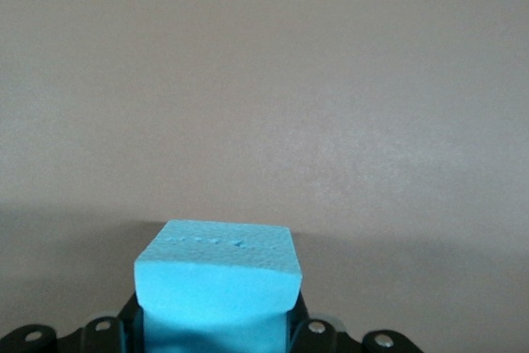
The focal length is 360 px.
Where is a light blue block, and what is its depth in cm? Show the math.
Pixel: (218, 284)
Edges: (140, 304), (293, 304)
Span in the image = 293 - 140 = 153 px
Physical span ≈ 5.3 cm
Distance from the camera = focal length · physical span / span in the image = 360 · 5.3 / 153 = 12.5 cm
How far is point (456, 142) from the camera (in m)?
0.250
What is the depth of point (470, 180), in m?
0.251
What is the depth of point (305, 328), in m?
0.115
